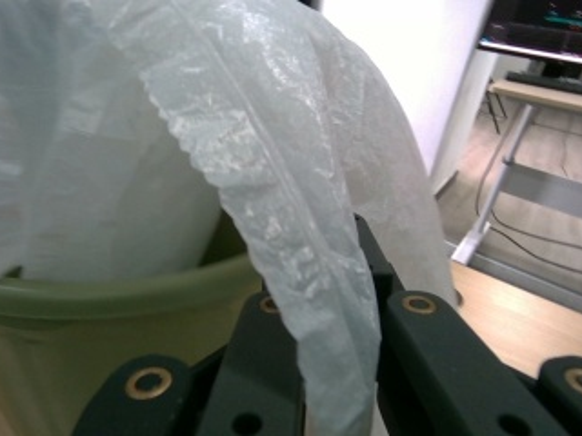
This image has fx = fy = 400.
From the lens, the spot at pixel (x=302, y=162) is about 7.4cm away.
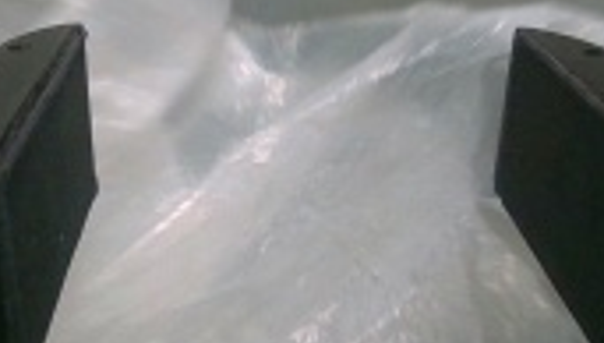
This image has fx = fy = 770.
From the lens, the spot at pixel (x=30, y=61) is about 9.3cm away.
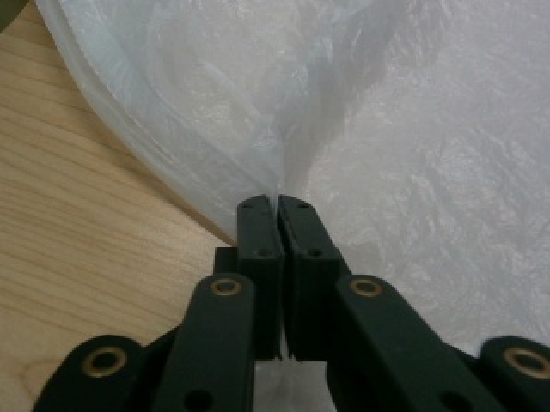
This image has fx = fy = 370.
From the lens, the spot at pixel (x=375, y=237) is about 10.3cm away.
